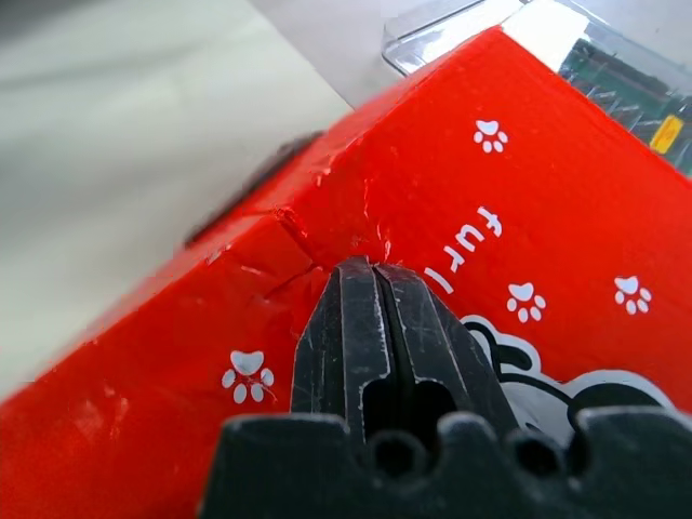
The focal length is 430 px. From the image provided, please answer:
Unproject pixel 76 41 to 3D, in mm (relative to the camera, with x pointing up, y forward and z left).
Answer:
(127, 246, 154)

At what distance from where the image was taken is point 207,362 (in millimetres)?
103

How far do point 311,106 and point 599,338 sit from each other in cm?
19.5

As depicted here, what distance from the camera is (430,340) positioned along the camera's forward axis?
2.67 inches

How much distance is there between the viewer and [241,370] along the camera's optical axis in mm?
103

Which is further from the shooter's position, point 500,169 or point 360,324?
point 500,169

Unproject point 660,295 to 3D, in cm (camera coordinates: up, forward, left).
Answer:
(-1.0, 11.5, -8.7)

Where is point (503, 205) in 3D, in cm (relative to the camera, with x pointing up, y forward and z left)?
(1.5, 11.9, -4.5)

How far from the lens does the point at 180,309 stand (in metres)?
0.103

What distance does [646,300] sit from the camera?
11.4cm

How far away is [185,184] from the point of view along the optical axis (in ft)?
0.682

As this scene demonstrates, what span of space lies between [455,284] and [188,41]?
239 millimetres

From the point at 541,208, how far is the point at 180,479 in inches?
4.58

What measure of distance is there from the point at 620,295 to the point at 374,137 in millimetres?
79

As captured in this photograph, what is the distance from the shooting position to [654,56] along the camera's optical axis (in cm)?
29.5

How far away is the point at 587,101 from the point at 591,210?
0.039 m

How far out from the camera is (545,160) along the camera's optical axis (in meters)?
0.125

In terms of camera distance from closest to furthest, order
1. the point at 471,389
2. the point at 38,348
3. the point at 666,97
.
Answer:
1. the point at 471,389
2. the point at 38,348
3. the point at 666,97

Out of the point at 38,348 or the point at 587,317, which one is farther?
the point at 38,348

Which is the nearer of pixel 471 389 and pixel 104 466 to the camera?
pixel 471 389

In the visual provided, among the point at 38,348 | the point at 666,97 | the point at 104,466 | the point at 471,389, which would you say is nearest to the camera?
the point at 471,389

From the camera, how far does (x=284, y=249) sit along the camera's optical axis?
0.108m

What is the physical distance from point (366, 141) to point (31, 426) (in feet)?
0.359
